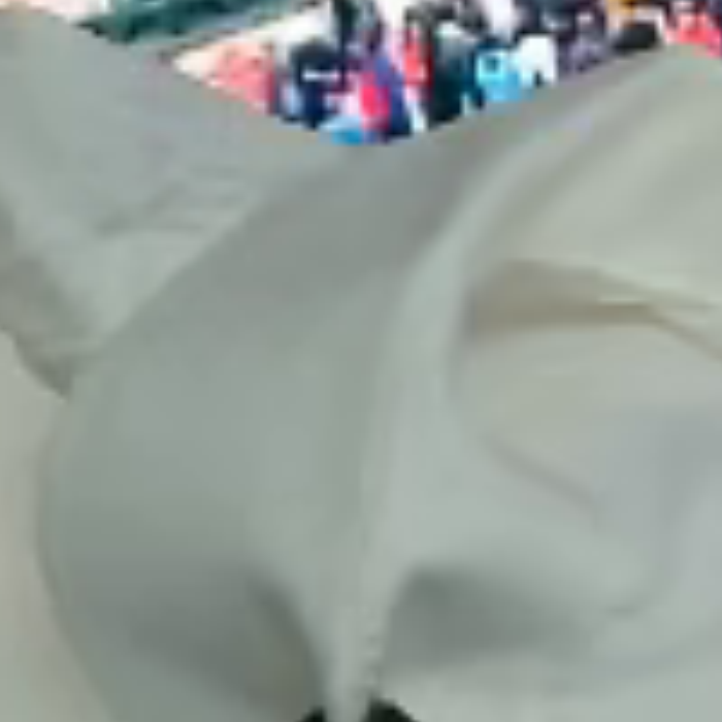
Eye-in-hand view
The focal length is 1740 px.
Question: does the camera sit more than 40 centimetres from the surface at (x=436, y=83)
Answer: no

Question: Estimate the camera's range to the surface at (x=429, y=104). Use centimeters.
Answer: ~32.3 centimetres

Question: I want to know how far the surface at (x=299, y=104) is from the camera. Use centimeters.
Answer: ~32.5 centimetres

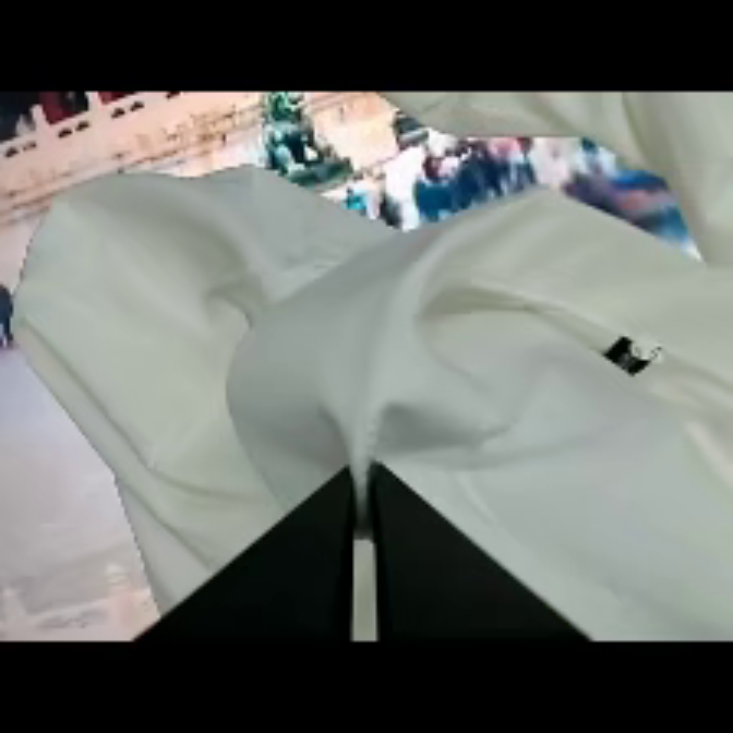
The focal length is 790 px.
Question: does the camera sit more than 30 centimetres from the surface at (x=17, y=404)
Answer: yes

Question: Estimate the camera's range to the surface at (x=341, y=125). Use centimeters.
Answer: ~32.0 centimetres

Question: I want to know how far the surface at (x=57, y=541) is from the camera. Use centimeters.
Answer: ~36.8 centimetres

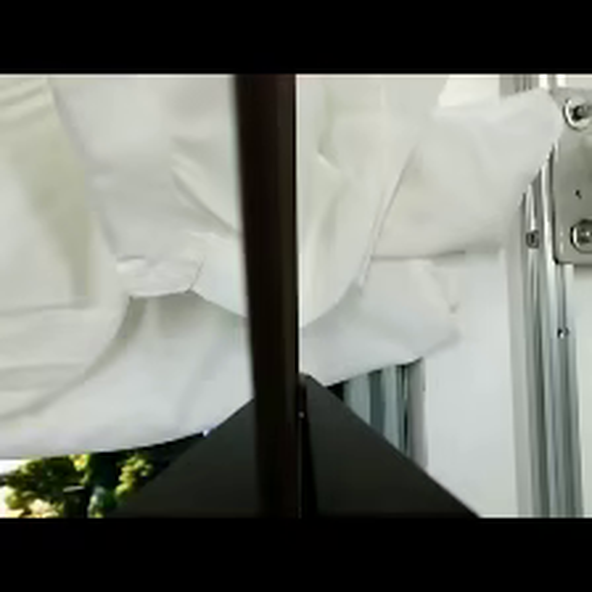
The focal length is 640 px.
Question: does the camera sit more than 15 centimetres from the surface at (x=80, y=191)
Answer: yes

Question: Estimate the camera's range to the surface at (x=500, y=257). Use centimeters.
Answer: ~36.0 centimetres

Question: I want to know how far the surface at (x=455, y=424) is from the camera. Use centimeters.
Answer: ~35.2 centimetres

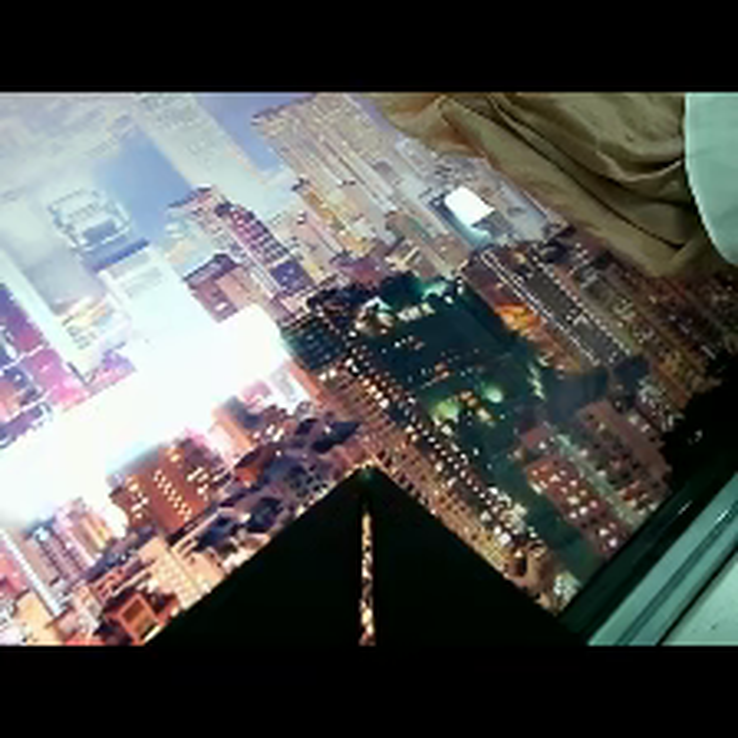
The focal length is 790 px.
Question: does the camera sit more than 100 centimetres from the surface at (x=182, y=340)
Answer: no

Question: Estimate the camera's range to the surface at (x=416, y=337). Use centimeters.
Answer: ~61.6 centimetres

Question: I want to know how far the surface at (x=54, y=624) is from the camera. Use centimeters.
Answer: ~46.7 centimetres

